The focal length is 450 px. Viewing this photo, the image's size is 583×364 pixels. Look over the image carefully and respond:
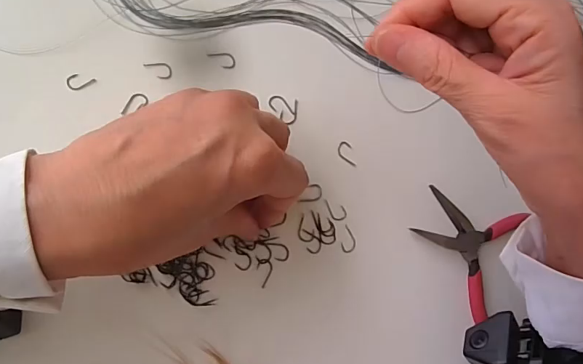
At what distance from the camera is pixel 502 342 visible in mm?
215

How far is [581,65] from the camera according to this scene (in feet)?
0.414

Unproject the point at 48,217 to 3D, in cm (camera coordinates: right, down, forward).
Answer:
(-7.6, 1.1, 12.7)

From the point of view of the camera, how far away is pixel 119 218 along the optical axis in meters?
0.136

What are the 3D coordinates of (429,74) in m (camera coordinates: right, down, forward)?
(0.049, -0.038, 0.151)

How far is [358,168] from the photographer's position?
252 millimetres

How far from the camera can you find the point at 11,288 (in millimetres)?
126

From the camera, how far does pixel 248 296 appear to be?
228mm

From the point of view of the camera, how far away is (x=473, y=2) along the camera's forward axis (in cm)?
13.9

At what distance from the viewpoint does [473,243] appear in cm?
26.4

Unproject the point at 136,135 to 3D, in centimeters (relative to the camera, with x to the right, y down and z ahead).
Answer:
(-5.3, -1.7, 14.9)

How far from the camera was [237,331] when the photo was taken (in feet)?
0.739
